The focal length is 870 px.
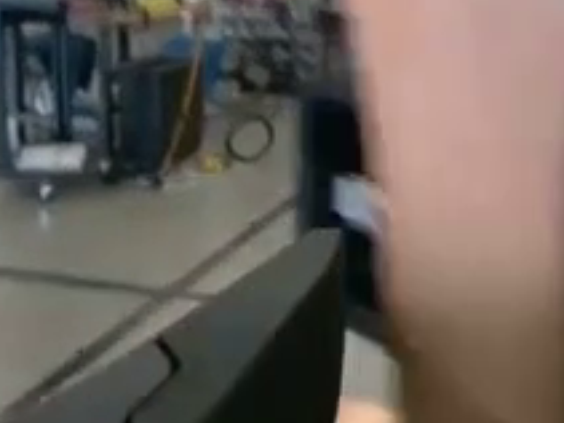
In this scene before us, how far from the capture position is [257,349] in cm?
7.6

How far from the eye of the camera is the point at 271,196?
4337 mm

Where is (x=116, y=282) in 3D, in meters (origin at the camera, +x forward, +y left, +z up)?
(3.428, 0.597, -0.254)

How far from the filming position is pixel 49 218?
4.053 meters

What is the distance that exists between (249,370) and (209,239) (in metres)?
3.754

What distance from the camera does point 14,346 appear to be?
2.960 metres

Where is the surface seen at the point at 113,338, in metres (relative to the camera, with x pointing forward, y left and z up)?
(2.981, 0.523, -0.400)

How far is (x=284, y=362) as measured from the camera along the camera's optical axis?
0.268 feet

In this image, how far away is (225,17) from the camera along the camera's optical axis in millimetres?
5168

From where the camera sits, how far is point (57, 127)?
4.348m

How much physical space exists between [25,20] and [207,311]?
4.301 metres

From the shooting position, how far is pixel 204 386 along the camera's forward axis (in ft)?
0.231

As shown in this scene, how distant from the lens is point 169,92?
4.510 meters

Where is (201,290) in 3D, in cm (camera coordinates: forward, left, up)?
(339.7, 28.2, -28.8)
